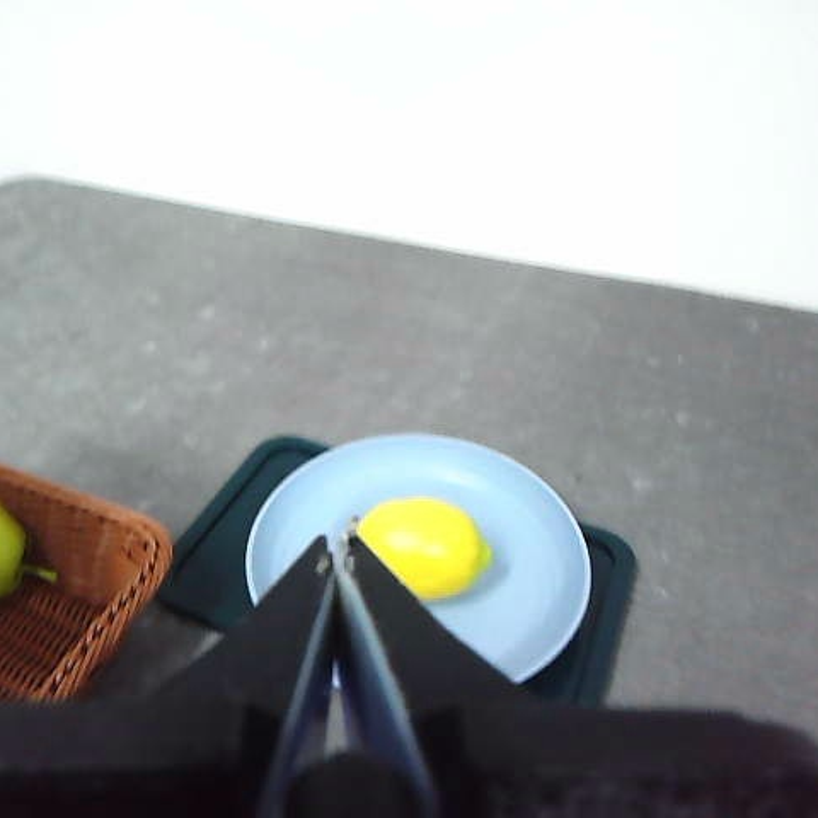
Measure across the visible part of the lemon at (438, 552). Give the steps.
Actual size ≈ 6.5 cm
Opposite edges: (388, 502), (471, 585)
Apparent size = √((471 - 388)² + (585 - 502)²) = 117 px
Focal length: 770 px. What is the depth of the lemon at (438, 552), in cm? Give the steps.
Depth = focal length · actual size / apparent size = 770 · 6.5 / 117 = 42.8 cm
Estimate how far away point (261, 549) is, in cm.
46.7
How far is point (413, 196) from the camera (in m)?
0.806
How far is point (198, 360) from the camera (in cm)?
68.4
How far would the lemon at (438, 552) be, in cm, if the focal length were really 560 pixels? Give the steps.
Depth = focal length · actual size / apparent size = 560 · 6.5 / 117 = 31.1 cm
